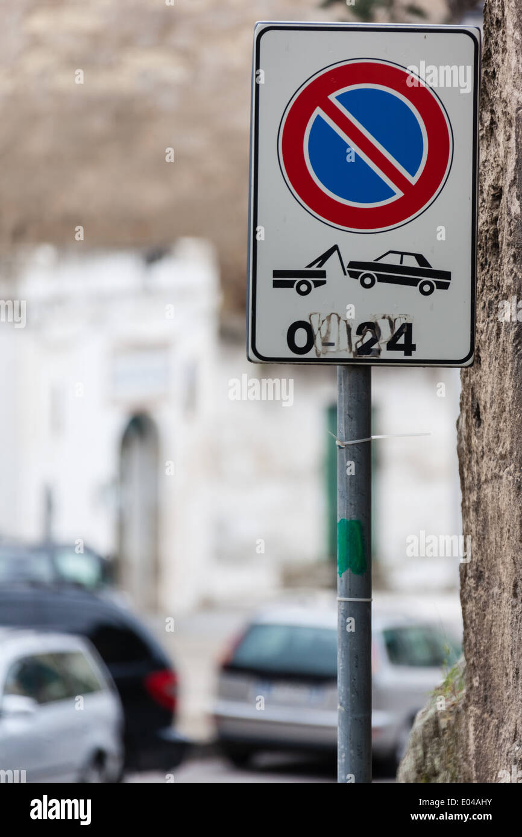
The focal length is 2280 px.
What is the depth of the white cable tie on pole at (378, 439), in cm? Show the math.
Endpoints: (328, 435), (430, 435)
Physical size ≈ 23.5 cm
Size in pixels = 430 - 328 = 102 px
Depth = focal length · physical size / size in pixels = 2280 · 23.5 / 102 = 525.3 cm
